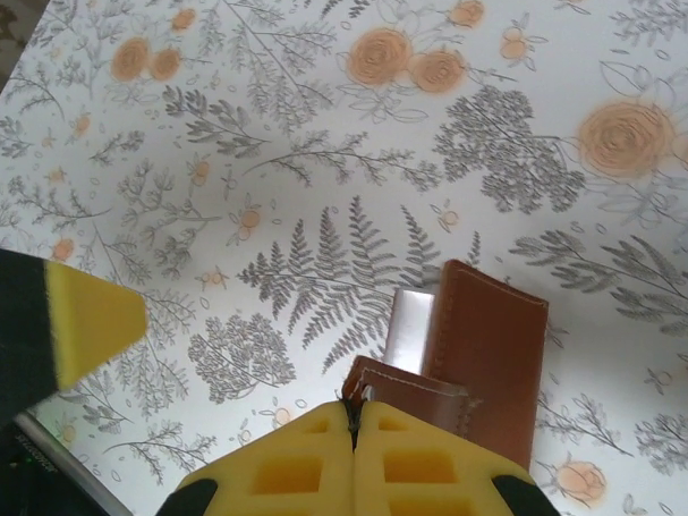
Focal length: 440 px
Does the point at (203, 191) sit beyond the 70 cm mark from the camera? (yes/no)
No
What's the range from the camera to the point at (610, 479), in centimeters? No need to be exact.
19 cm.
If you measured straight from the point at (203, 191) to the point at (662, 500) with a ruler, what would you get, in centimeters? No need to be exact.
They're about 30 cm apart.
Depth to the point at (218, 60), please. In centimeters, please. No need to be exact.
Roughly 32 cm from the viewpoint.
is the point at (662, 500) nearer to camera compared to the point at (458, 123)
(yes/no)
Yes
